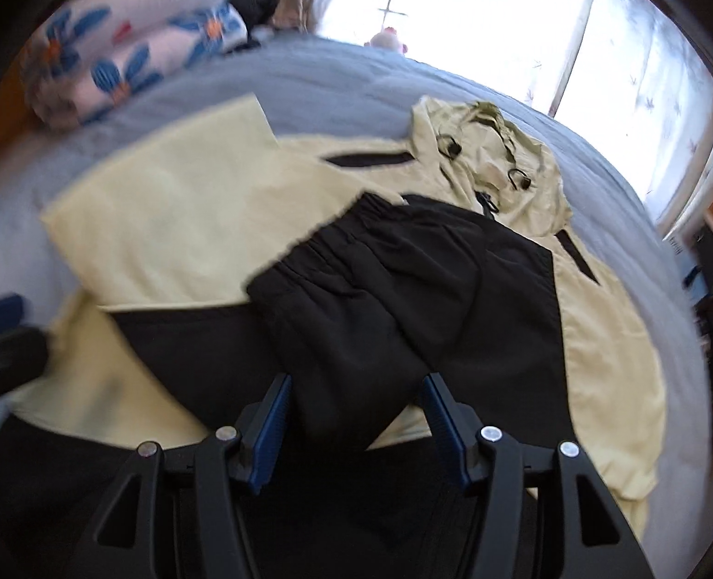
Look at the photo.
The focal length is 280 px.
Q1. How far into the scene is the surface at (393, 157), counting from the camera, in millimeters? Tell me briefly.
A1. Around 274 mm.

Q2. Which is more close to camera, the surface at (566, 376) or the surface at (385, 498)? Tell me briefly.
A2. The surface at (385, 498), I think.

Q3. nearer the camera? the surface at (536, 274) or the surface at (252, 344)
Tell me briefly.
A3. It looks like the surface at (252, 344) is nearer.

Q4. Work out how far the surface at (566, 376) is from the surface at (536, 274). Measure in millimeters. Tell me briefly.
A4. Roughly 89 mm.

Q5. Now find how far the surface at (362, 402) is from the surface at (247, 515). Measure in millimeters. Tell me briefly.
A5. The distance is about 79 mm.

